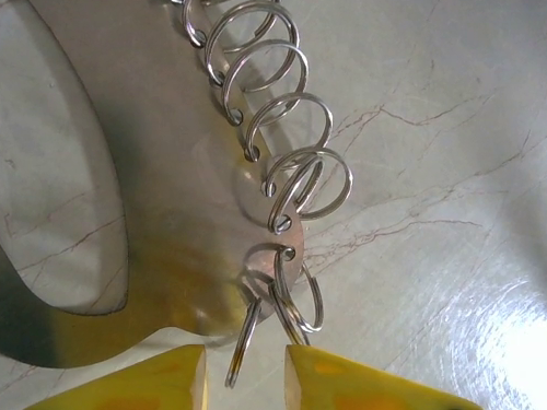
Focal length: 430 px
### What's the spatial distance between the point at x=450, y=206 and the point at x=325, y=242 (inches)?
2 in.

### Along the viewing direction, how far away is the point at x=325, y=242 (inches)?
5 in.

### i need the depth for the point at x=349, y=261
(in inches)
5 in.

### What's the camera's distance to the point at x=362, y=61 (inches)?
5 in.

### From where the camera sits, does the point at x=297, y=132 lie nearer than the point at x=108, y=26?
Nope.

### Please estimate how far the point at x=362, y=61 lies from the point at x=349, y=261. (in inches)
2 in.

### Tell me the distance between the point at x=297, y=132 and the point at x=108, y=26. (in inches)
2 in.

